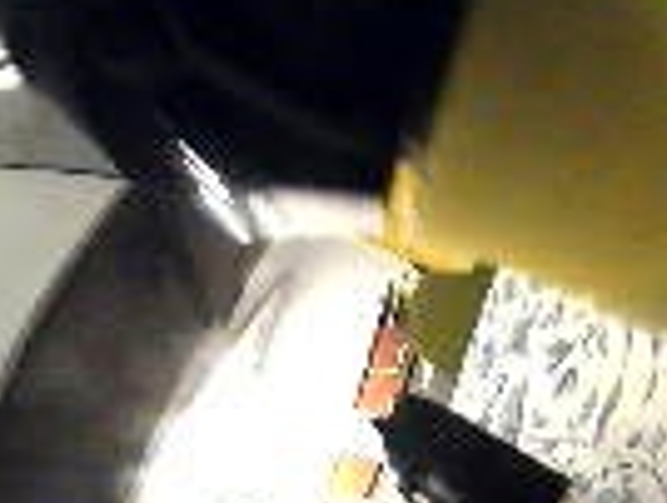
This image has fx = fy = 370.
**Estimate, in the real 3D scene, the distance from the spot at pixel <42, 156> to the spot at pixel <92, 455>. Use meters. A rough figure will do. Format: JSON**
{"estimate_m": 1.86}

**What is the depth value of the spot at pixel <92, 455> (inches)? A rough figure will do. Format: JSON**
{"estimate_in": 74}

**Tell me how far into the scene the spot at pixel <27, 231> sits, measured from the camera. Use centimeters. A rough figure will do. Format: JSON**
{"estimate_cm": 172}

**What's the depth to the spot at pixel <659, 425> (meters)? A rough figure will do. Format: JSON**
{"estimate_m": 0.17}

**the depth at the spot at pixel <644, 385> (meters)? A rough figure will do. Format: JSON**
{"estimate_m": 0.21}

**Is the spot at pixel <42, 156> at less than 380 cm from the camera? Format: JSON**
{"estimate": true}

